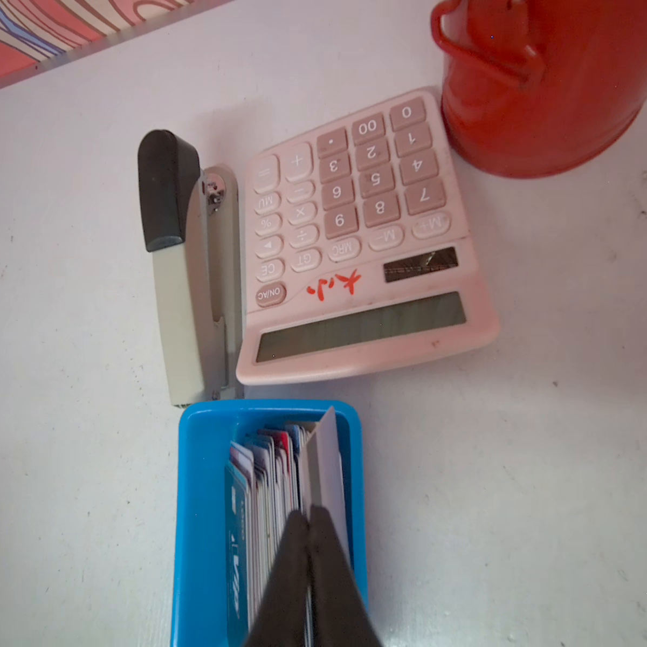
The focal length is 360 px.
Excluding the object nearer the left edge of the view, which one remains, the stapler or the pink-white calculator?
the pink-white calculator
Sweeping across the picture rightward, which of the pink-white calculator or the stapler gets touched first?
the stapler
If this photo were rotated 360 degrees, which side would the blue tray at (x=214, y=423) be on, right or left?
left
